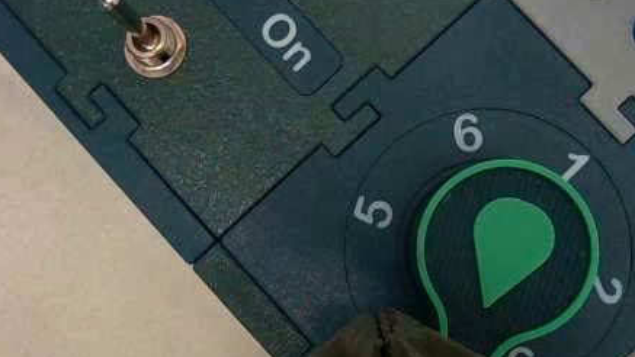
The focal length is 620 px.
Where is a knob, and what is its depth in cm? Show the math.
Location: (510, 248)
Endpoints: (462, 169), (549, 333)
Apparent size = √((549 − 462)² + (333 − 169)²) = 186 px
True size ≈ 4.1 cm
Depth = focal length × true size ÷ apparent size = 620 × 4.1 ÷ 186 = 13.7 cm
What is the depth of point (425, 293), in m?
0.14
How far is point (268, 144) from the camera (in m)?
0.16
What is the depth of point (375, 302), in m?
0.16
